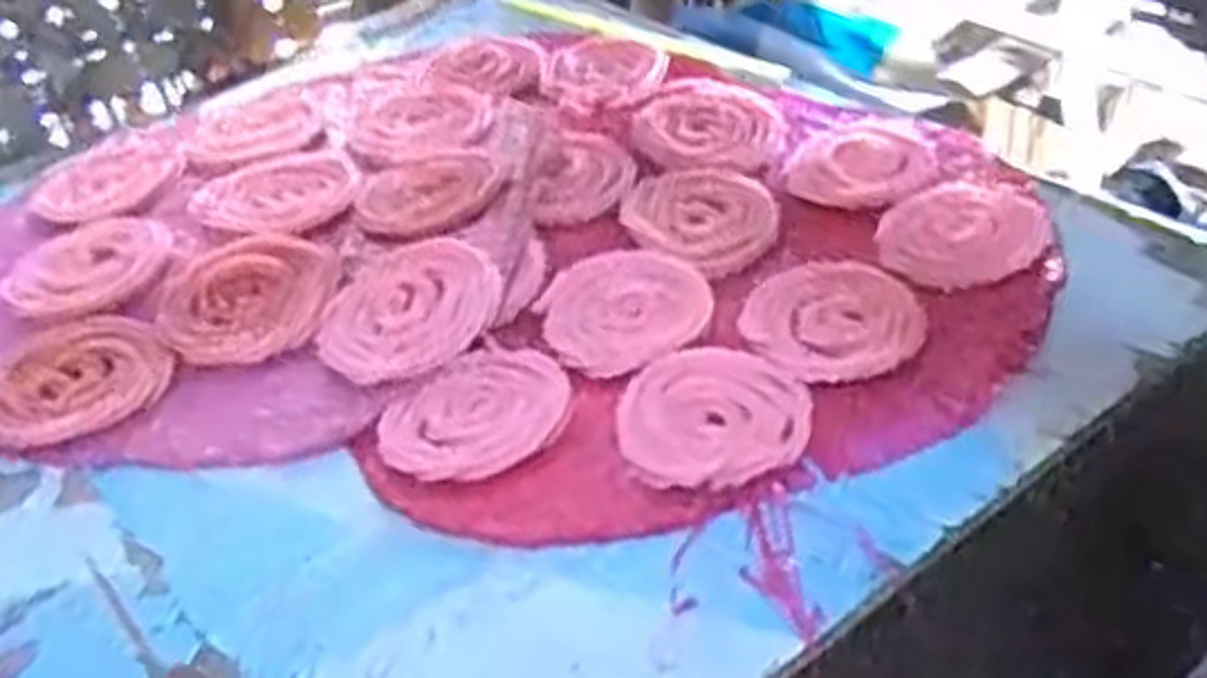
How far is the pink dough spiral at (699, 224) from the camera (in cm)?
71.5
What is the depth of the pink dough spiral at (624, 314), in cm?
65.7
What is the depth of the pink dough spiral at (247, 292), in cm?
68.7
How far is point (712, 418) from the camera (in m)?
0.586
